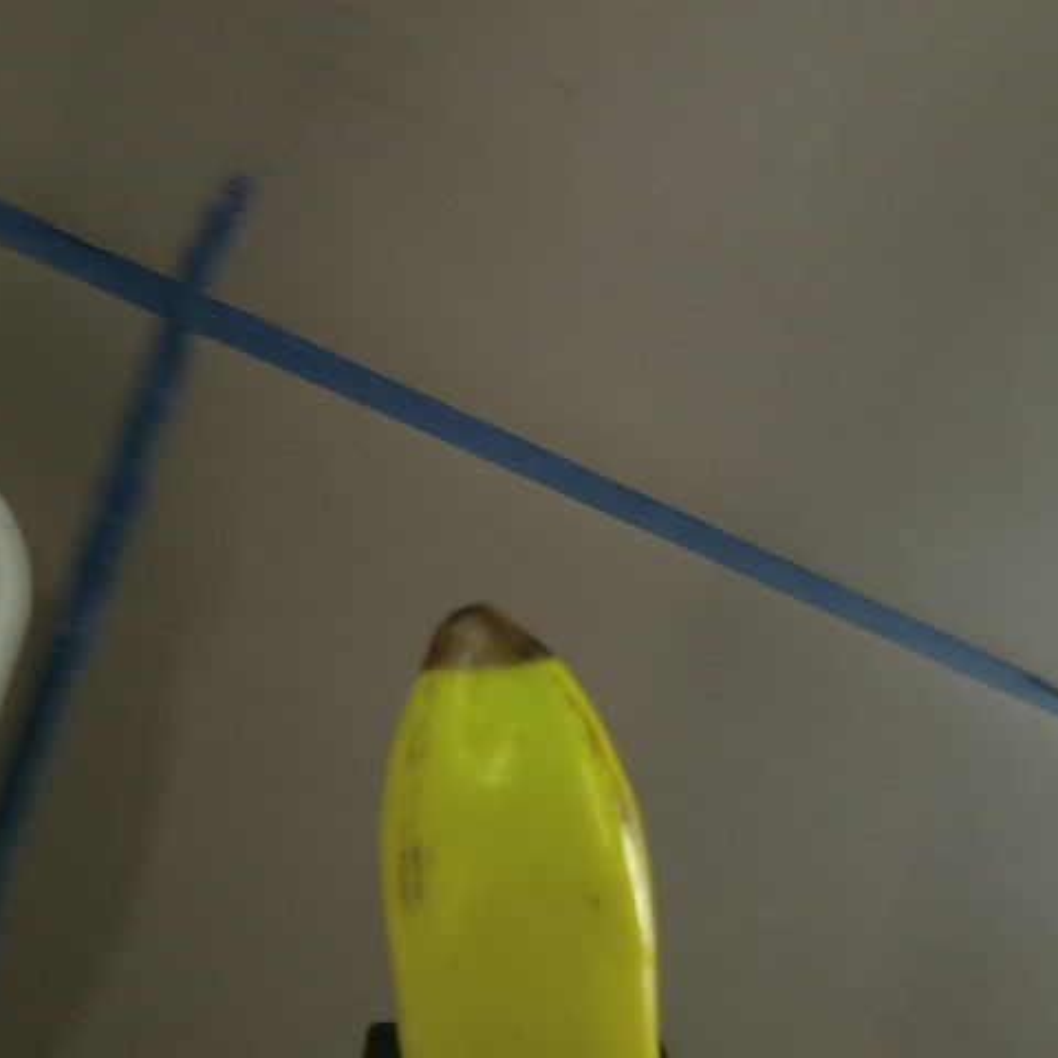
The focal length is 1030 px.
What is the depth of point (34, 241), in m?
0.25
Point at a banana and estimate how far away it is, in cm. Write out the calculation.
Position in the image: (516, 876)
Opposite edges: (382, 840), (639, 828)
Apparent size = sqrt((639 - 382)^2 + (840 - 828)^2) = 257 px
Actual size ≈ 3.2 cm
Distance = focal length * actual size / apparent size = 1030 * 3.2 / 257 = 12.8 cm
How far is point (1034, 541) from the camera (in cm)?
34.8
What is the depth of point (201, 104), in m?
0.27
